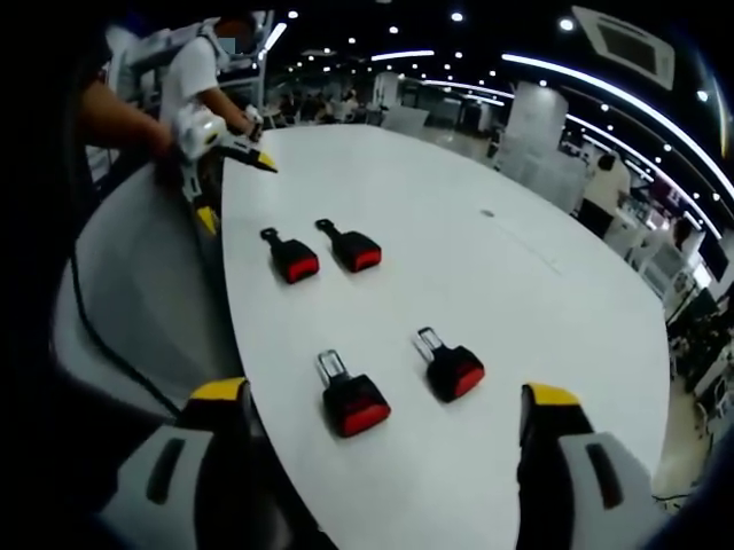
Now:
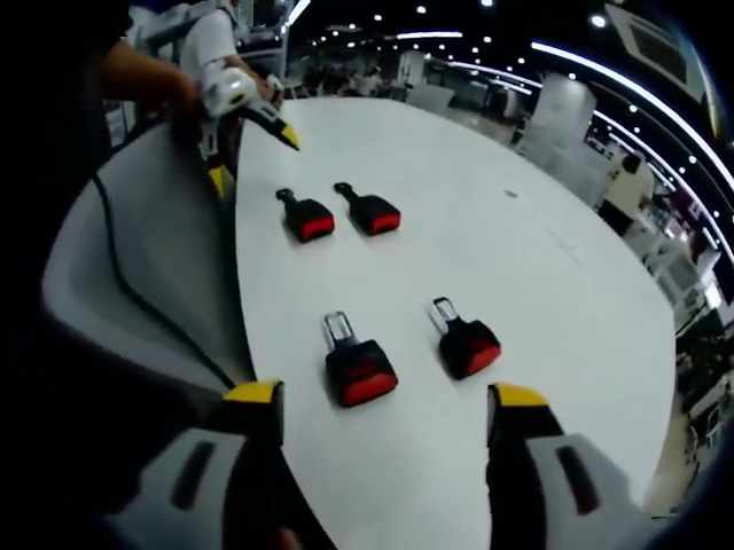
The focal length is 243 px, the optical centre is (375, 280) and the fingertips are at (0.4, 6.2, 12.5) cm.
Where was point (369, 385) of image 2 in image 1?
[365, 416]
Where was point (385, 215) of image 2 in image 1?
[367, 252]
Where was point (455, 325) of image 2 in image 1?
[441, 353]
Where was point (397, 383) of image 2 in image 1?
[390, 411]
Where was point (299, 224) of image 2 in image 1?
[286, 265]
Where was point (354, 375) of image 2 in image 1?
[350, 408]
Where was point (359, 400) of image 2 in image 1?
[357, 430]
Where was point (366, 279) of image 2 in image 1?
[353, 315]
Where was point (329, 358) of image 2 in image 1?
[326, 394]
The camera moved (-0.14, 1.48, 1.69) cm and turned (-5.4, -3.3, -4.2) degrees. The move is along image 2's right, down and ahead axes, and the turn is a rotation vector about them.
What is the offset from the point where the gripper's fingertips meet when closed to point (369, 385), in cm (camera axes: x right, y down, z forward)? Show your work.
Same point in image 1: (365, 416)
Lens distortion: too large to triangulate
Depth: about 17.4 cm
Right of the camera: about -0.4 cm
Down from the camera: about 8.1 cm
Offset = (right, down, depth) - fingertips = (-0.4, 8.1, 17.4) - (0.4, 6.2, 12.5) = (-0.8, 1.9, 4.9) cm
Is that point where the fingertips would close? no
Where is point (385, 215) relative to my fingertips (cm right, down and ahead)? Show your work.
Same point in image 1: (367, 252)
Lens distortion: too large to triangulate
Depth: about 30.9 cm
Right of the camera: about 1.4 cm
Down from the camera: about -8.4 cm
Offset = (right, down, depth) - fingertips = (1.4, -8.4, 30.9) - (0.4, 6.2, 12.5) = (1.0, -14.6, 18.4) cm
Is that point where the fingertips would close? no
